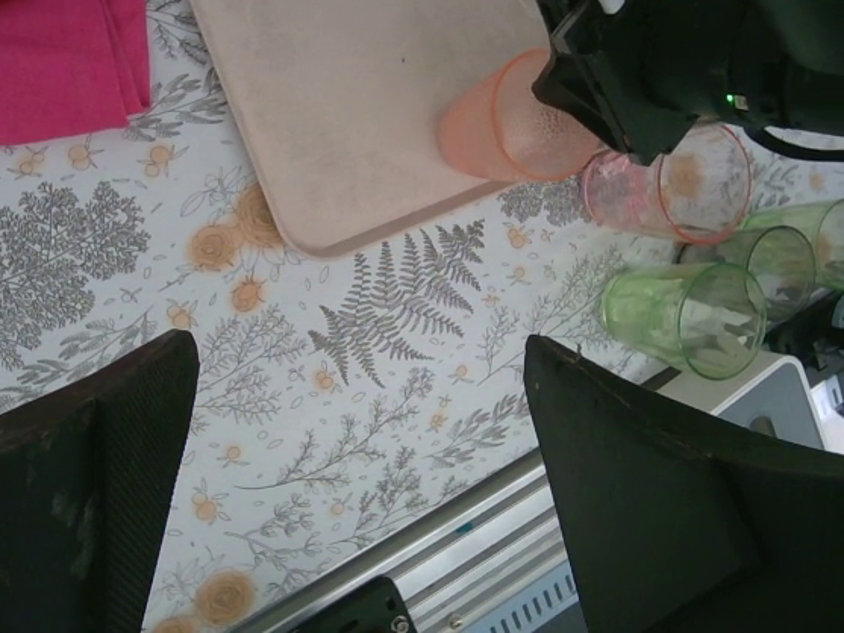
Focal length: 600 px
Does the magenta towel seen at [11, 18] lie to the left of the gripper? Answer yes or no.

yes

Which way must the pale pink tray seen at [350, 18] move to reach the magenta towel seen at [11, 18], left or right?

left

